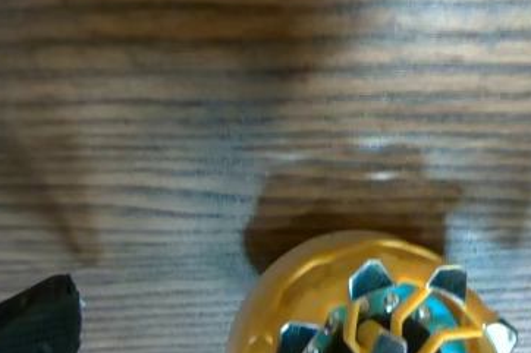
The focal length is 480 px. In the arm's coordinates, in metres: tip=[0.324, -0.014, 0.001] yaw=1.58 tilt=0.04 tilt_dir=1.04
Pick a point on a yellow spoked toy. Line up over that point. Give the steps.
Yellow spoked toy: at (371, 324)
Where the gripper would land: (310, 300)
Error right in the picture ≈ 0.011 m
Error up in the picture ≈ 0.006 m, after correcting for the viewing angle (in raw pixels, the point is below the landing spot)
Picture right, in the arm's axes = (cos(yaw), sin(yaw)) = (cos(1.58), sin(1.58)) = (-0.009, 1.000)
Picture up, in the arm's axes = (-sin(yaw), cos(yaw)) = (-1.000, -0.009)
Move = error right × picture right + error up × picture up = 0.011 × (-0.009, 1.000) + 0.006 × (-1.000, -0.009) = (-0.006, 0.011) m
Goal = tip + move = (0.324, -0.014) + (-0.006, 0.011) = (0.318, -0.003) m
Length of the move = √((-0.006)² + 0.011²) = 0.013 m
Already lined up (within 0.02 m)? 0.013 < 0.02, so yes
